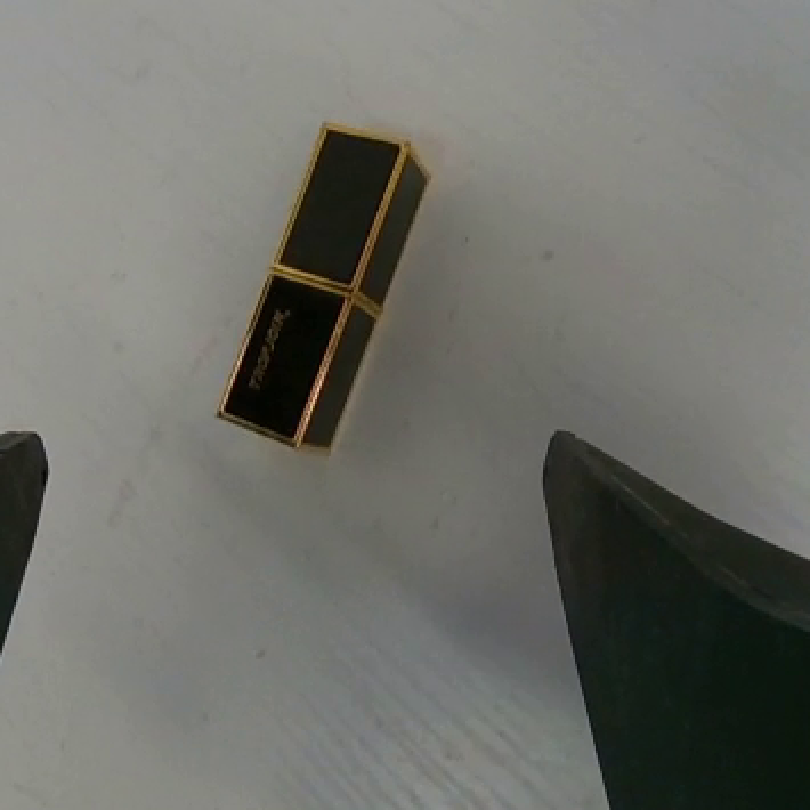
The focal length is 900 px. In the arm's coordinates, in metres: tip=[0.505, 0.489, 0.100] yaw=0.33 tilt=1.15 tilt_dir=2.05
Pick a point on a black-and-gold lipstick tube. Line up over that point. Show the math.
Black-and-gold lipstick tube: at (325, 284)
Going straight down, the gripper lands at: (397, 496)
Error right in the picture ≈ -0.009 m
Error up in the picture ≈ 0.047 m
Picture right, in the arm's axes = (cos(yaw), sin(yaw)) = (cos(0.33), sin(0.33)) = (0.946, 0.324)
Picture up, in the arm's axes = (-sin(yaw), cos(yaw)) = (-0.324, 0.946)
Move = error right × picture right + error up × picture up = -0.009 × (0.946, 0.324) + 0.047 × (-0.324, 0.946) = (-0.024, 0.042) m
Goal = tip + move = (0.505, 0.489) + (-0.024, 0.042) = (0.481, 0.531) m
Distance to move = √((-0.024)² + 0.042²) = 0.048 m
Lined up already (within 0.02 m)? 0.048 ≥ 0.02, so no
